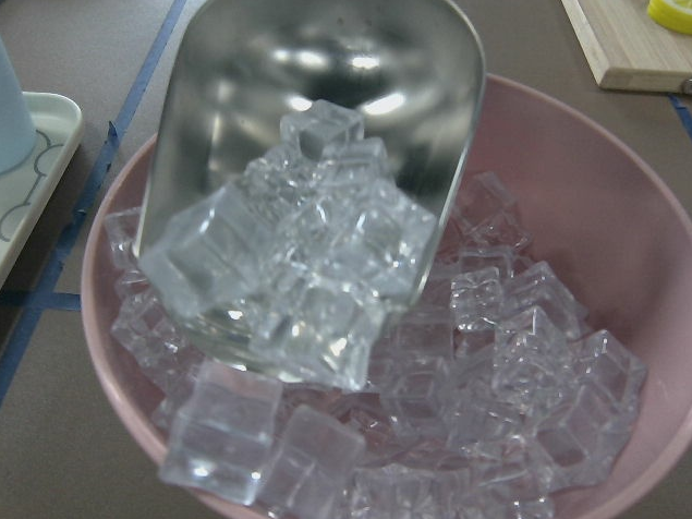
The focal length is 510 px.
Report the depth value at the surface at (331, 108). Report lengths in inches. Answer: About 7.3 inches.
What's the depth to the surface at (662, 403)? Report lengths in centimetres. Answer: Looks like 16.0 centimetres.
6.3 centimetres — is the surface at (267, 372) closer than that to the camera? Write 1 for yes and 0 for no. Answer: 0
